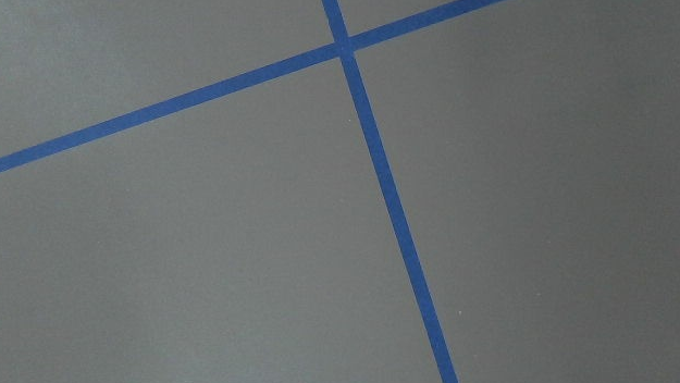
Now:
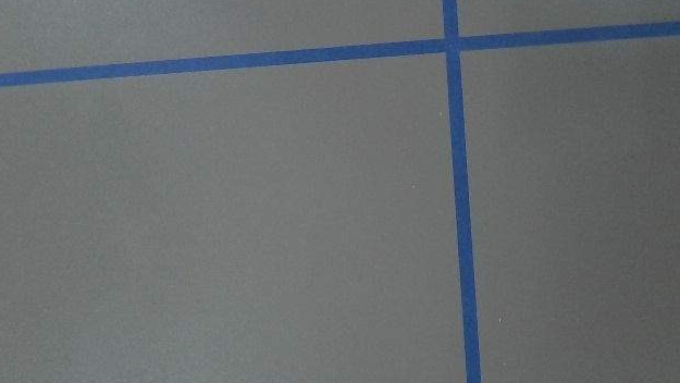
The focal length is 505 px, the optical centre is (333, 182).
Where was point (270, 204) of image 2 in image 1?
[205, 250]
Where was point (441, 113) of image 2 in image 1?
[350, 119]
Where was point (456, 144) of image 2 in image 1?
[373, 146]
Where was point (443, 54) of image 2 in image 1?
[337, 59]
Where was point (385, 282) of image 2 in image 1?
[337, 301]
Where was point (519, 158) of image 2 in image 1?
[440, 145]
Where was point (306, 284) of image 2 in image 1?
[260, 321]
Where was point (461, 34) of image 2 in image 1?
[350, 33]
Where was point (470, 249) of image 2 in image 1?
[413, 249]
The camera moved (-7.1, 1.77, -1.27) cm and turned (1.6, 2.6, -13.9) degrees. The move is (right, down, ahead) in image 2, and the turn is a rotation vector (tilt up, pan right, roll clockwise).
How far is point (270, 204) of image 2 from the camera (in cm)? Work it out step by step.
Same point in image 1: (205, 250)
Lens distortion: small
Without the rotation = (205, 250) rotated by (-1.6, -2.6, 13.9) degrees = (165, 229)
Shift in x = 165 - 270 = -105 px
Pixels from centre = 165 - 333 = -168 px
Depth = (focal length * move right - pixels from centre * move ahead) / shift = (505 * (-7.1) - (-168) * (-1.27)) / (-105) = (-3585.5 - 213.36) / (-105) = -3798.86 / (-105) = 36.2 cm
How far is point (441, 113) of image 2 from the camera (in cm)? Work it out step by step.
Same point in image 1: (350, 119)
Lens distortion: small
Without the rotation = (350, 119) rotated by (-1.6, -2.6, 13.9) degrees = (340, 136)
Shift in x = 340 - 441 = -101 px
Pixels from centre = 340 - 333 = 7 px
Depth = (focal length * move right - pixels from centre * move ahead) / shift = (505 * (-7.1) - 7 * (-1.27)) / (-101) = (-3585.5 - (-8.89)) / (-101) = -3576.61 / (-101) = 35.4 cm
